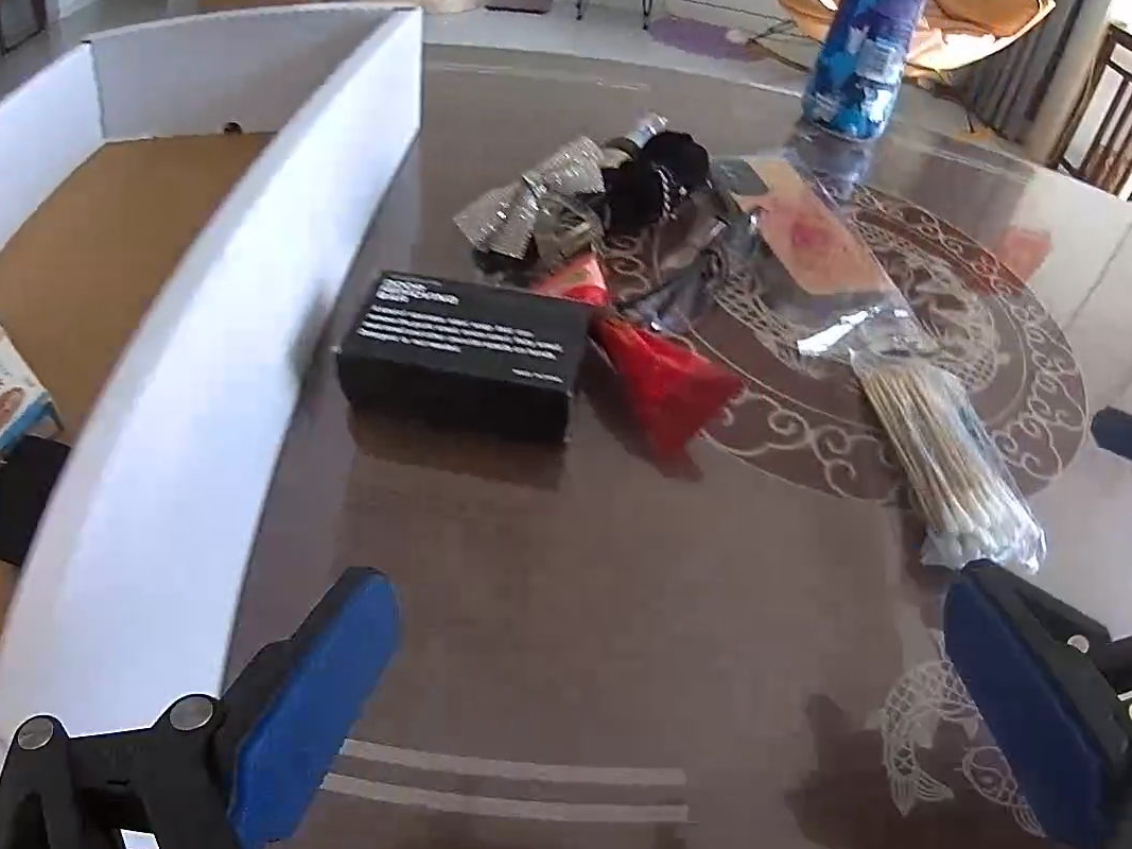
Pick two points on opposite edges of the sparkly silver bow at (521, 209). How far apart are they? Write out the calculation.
Actual size ≈ 8.4 cm
Endpoints: (475, 247), (599, 148)
Apparent size = sqrt((599 - 475)^2 + (247 - 148)^2) = 159 px
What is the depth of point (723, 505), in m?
0.27
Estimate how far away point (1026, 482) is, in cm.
30.7
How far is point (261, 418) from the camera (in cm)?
21.7
